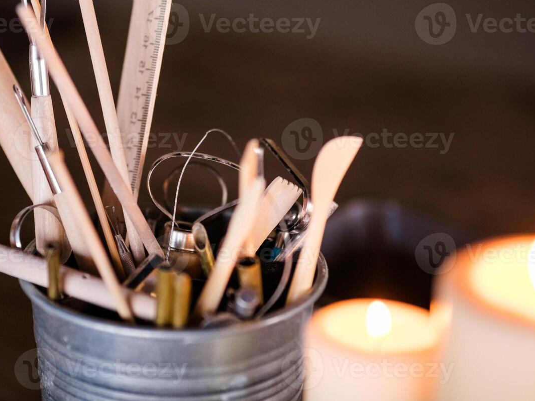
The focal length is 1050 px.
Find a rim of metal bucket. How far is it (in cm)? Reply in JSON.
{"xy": [178, 333], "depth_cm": 34.9}
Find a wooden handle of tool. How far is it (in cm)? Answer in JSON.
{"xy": [87, 232], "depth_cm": 35.5}
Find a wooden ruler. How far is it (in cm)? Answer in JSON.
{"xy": [145, 46], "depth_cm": 46.9}
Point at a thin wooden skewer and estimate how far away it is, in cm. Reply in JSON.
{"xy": [73, 121], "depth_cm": 43.3}
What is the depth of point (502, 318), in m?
0.329
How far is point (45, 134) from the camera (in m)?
0.409
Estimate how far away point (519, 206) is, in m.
0.680
